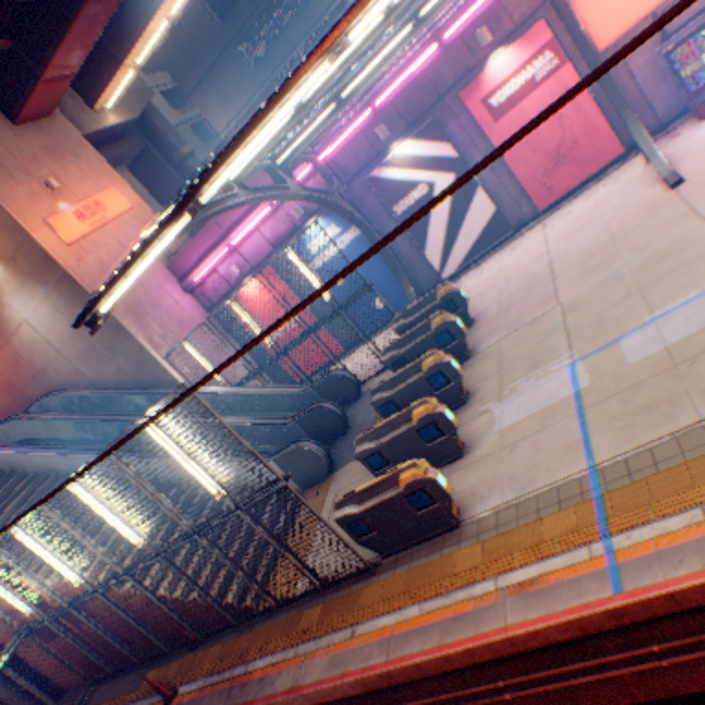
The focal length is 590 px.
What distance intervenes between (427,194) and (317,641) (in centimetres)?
1456

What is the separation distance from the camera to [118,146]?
28395 mm

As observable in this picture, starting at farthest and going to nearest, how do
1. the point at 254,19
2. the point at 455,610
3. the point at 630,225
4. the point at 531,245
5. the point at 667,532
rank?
1. the point at 254,19
2. the point at 531,245
3. the point at 630,225
4. the point at 455,610
5. the point at 667,532

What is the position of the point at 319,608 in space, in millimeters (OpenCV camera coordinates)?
(-649, 4918, 10687)

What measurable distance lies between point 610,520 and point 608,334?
476 cm

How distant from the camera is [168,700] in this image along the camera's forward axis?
11509mm

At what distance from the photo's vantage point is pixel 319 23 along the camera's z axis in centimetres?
3756

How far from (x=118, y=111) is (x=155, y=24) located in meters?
4.64

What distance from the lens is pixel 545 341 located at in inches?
521

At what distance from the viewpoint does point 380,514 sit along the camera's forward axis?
10146mm

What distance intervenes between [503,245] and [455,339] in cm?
653

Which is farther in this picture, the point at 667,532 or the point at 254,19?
the point at 254,19

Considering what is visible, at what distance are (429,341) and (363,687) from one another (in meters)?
8.67

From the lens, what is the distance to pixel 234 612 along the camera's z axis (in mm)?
12303

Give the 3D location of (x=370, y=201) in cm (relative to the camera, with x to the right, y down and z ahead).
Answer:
(48, -483, 2058)

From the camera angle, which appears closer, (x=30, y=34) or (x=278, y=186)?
(x=278, y=186)

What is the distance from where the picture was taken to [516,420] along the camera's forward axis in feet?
37.6

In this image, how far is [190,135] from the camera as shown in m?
45.1

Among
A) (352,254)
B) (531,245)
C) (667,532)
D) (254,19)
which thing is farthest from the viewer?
(254,19)

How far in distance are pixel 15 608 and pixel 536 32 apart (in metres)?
20.8

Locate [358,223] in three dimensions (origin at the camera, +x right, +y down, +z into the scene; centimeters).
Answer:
(6, -388, 1929)

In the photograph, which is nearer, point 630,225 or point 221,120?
point 630,225

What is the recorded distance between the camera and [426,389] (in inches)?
528
